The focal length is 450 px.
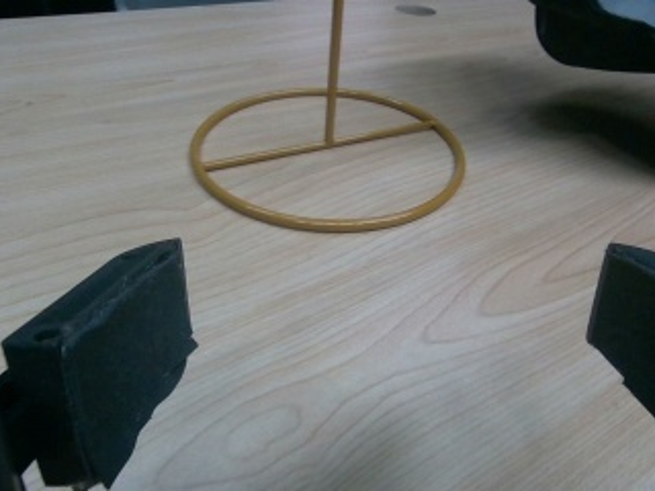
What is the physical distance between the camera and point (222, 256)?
195 mm

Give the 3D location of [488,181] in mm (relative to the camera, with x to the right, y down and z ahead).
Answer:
(92, -37, 249)

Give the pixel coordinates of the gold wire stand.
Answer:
[330, 156]

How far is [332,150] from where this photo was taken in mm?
267

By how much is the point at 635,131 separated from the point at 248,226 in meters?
0.284

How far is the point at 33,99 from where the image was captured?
305 millimetres

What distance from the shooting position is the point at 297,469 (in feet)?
0.422

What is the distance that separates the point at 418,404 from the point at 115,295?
4.21 inches

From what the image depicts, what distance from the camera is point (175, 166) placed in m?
0.249

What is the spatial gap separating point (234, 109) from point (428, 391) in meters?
0.227

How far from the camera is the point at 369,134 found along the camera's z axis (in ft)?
0.909

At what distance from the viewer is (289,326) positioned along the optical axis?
0.168 meters

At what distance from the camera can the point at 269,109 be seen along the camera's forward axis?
30.6cm

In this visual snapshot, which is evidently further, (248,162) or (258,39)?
(258,39)

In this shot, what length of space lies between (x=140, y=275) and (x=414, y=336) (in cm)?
11.2

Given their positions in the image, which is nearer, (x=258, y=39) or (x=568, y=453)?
(x=568, y=453)

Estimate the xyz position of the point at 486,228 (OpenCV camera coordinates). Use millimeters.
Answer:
(79, -9, 216)

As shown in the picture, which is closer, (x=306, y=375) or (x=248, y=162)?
(x=306, y=375)
